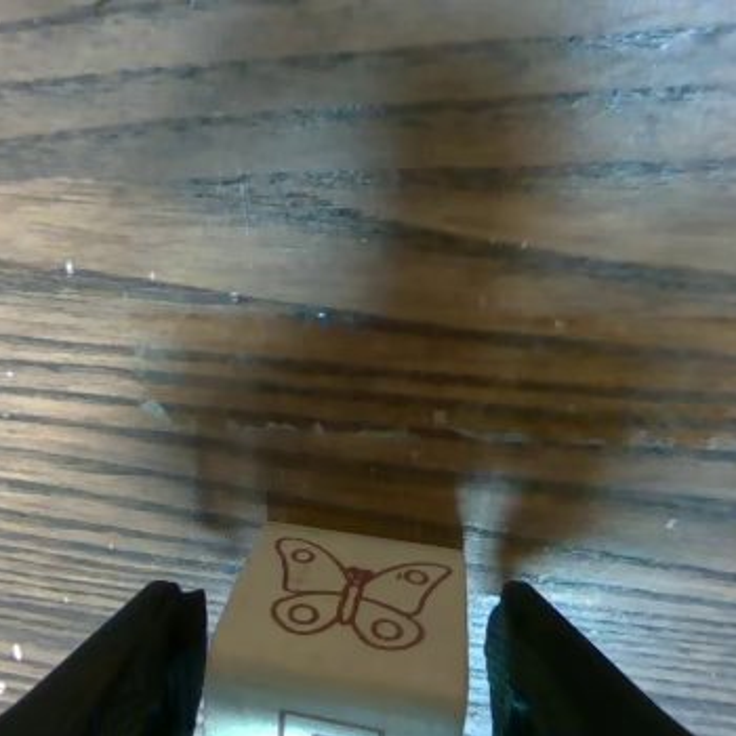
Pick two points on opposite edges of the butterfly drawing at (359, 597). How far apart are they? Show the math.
Real size ≈ 1.9 cm
Edges: (281, 583), (422, 609)
Apparent size = √((422 - 281)² + (609 - 583)²) = 143 px
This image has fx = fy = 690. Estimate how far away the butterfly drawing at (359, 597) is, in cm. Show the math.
Depth = focal length · real size / apparent size = 690 · 1.9 / 143 = 9.2 cm
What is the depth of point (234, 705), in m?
0.080
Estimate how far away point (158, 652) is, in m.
0.081
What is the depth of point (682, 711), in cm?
10.5
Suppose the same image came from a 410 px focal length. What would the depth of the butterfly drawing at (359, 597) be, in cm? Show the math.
Depth = focal length · real size / apparent size = 410 · 1.9 / 143 = 5.4 cm
